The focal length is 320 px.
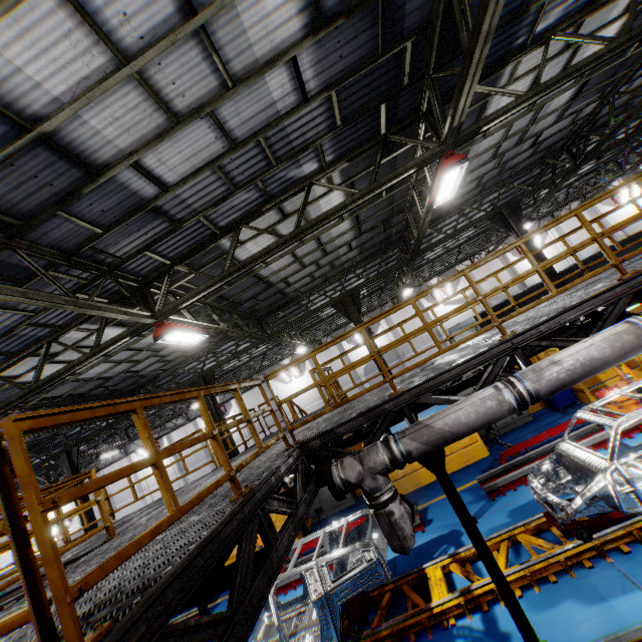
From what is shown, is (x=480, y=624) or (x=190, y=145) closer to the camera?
(x=190, y=145)

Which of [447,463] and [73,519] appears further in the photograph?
[73,519]

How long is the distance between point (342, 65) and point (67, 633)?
22.6 ft

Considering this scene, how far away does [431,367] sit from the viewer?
6.62m

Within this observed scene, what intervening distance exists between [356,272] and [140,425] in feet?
46.2

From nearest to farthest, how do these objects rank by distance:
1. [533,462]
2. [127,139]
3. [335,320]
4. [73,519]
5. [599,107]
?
[127,139] → [533,462] → [599,107] → [335,320] → [73,519]

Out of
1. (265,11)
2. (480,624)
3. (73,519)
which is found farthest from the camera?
(73,519)

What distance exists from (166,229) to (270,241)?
10.1ft

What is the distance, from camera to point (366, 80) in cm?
562

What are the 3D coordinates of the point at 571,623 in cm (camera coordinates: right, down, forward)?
(382, 461, 489)

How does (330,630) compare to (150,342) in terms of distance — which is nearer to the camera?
(330,630)

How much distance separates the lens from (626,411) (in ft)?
28.8

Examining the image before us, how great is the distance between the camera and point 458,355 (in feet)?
20.5

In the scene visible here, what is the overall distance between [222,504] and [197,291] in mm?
4974

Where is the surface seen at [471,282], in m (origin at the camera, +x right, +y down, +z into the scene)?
(2.55, -0.65, 5.42)

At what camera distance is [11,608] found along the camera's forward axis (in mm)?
4145

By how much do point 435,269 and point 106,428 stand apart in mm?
24296

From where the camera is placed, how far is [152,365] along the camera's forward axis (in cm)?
1419

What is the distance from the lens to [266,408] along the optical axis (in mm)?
5441

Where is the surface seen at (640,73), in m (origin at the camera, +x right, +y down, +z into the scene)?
(10.61, -8.21, 10.66)

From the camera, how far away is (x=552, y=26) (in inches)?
260

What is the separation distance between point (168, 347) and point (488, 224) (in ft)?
64.0

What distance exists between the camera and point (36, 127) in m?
3.87
